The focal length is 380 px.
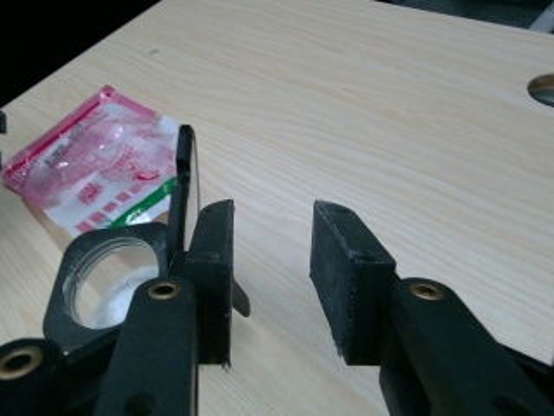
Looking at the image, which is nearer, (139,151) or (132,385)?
(132,385)

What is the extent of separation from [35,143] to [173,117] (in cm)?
16.4

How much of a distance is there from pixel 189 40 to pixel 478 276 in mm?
444

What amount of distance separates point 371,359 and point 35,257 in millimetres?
343

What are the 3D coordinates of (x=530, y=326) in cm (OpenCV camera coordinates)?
(15.7, 7.4, 24.9)

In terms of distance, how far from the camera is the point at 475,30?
1.416ft

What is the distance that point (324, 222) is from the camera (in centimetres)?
9.7

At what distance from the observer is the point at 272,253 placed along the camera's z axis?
299 millimetres

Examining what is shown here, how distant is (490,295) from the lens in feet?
0.86

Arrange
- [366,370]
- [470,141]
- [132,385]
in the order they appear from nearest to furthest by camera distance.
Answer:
[132,385], [366,370], [470,141]

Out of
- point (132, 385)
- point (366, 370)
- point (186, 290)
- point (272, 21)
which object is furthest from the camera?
point (272, 21)

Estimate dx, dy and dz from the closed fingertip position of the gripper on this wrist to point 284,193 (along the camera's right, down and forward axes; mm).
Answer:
(8, -19, 220)

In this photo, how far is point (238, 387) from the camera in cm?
24.5

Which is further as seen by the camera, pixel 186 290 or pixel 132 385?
pixel 186 290

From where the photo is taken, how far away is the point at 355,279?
0.08 m

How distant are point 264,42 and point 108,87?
20.5cm

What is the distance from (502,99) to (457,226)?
0.498 ft

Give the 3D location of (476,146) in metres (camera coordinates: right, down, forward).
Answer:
(0.169, -0.053, 0.337)

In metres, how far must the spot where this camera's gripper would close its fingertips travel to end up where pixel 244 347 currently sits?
0.17

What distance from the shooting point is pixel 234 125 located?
39.2cm

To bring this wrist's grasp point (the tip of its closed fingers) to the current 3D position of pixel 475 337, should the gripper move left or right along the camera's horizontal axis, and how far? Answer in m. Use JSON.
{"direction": "right", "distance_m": 0.033}

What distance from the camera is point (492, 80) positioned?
0.38 m

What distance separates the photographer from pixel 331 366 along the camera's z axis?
24.6 centimetres

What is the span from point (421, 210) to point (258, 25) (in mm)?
342

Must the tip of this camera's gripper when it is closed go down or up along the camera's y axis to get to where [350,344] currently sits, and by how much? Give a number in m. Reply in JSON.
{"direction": "down", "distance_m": 0.022}

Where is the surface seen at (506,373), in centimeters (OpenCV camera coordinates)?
(3.1, 2.3, 5.5)

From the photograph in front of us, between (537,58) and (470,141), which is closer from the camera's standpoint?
(470,141)
